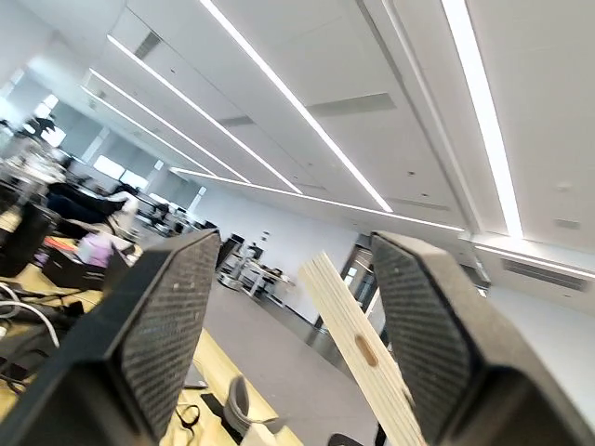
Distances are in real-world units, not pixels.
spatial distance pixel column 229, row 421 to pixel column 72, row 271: 70.6 cm
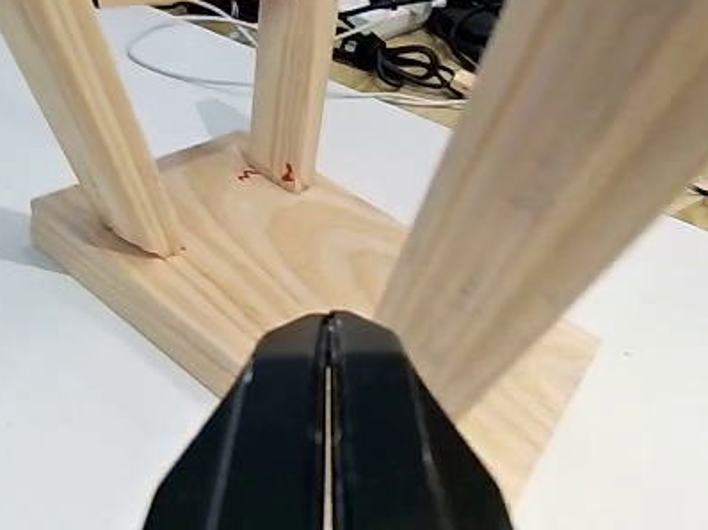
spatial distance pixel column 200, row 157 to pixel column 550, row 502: 24.0 cm
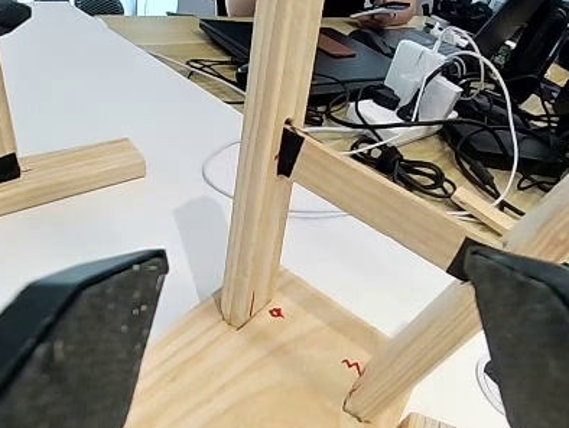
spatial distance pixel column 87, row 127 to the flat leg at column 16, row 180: 12.1 cm
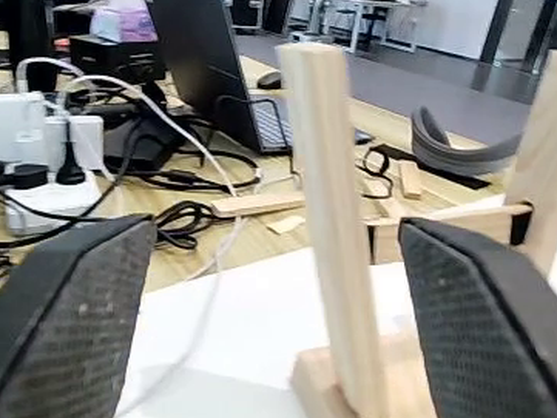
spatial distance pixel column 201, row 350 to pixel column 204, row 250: 15.2 cm
